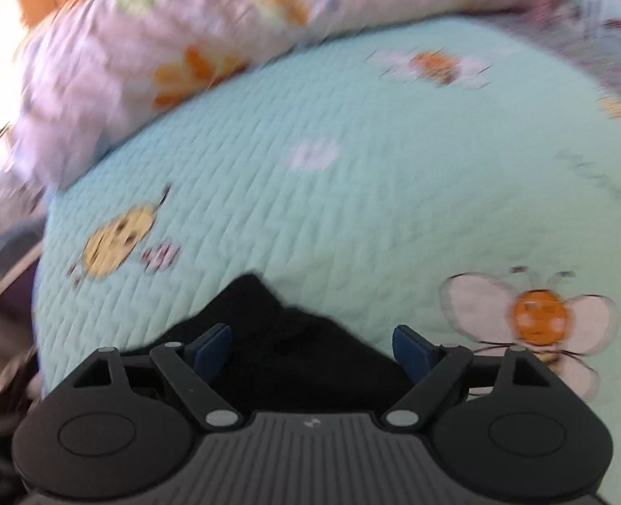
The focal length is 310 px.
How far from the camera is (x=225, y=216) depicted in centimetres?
24.1

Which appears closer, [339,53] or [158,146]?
[158,146]

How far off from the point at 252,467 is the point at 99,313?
23.0cm

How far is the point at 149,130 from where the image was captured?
0.359 meters

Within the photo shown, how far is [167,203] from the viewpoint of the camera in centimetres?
26.2

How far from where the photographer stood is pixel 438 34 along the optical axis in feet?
1.443

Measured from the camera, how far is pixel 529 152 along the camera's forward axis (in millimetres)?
236

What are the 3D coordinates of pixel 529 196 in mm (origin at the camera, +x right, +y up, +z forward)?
(184, 48, 207)

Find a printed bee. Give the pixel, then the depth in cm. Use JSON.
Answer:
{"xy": [539, 313], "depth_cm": 15.6}

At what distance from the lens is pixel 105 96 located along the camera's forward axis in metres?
0.301

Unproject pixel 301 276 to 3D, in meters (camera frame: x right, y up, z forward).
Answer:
(-0.006, -0.016, 0.201)

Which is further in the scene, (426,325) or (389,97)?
(389,97)

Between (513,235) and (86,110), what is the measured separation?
1.623 feet

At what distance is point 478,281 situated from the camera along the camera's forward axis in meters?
0.177

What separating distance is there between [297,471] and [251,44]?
49.1cm

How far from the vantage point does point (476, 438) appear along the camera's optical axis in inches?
1.78

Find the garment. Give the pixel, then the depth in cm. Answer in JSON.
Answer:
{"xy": [293, 350], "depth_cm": 14.8}

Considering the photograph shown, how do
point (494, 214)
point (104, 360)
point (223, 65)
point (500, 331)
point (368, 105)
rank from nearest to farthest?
point (104, 360) < point (500, 331) < point (494, 214) < point (368, 105) < point (223, 65)

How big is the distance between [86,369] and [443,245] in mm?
206
